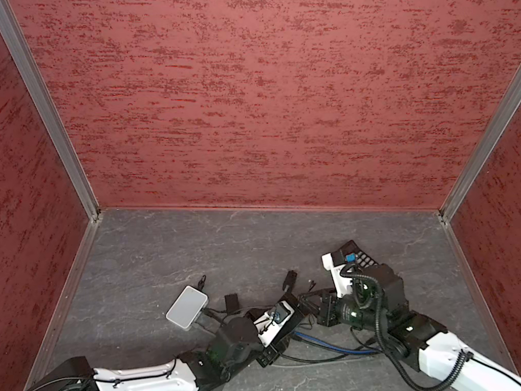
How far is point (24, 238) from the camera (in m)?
0.909
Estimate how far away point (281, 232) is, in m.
1.185
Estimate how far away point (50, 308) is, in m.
1.036
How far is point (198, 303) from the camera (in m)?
0.983
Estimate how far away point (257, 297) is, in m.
1.028
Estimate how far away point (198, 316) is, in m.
0.971
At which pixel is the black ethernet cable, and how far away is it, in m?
(208, 310), 0.980 m
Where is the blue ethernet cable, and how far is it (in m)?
(309, 338), 0.947 m
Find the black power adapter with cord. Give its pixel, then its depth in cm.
(231, 301), 100.7 cm
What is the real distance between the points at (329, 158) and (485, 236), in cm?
51.3
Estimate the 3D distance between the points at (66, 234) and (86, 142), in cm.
27.9
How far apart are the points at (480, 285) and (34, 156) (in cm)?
130.0
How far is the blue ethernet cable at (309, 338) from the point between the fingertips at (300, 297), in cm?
20.0
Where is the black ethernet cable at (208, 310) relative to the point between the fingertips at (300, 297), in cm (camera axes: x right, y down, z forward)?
-22.0, 6.2, 18.2
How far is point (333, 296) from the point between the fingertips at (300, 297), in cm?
10.7
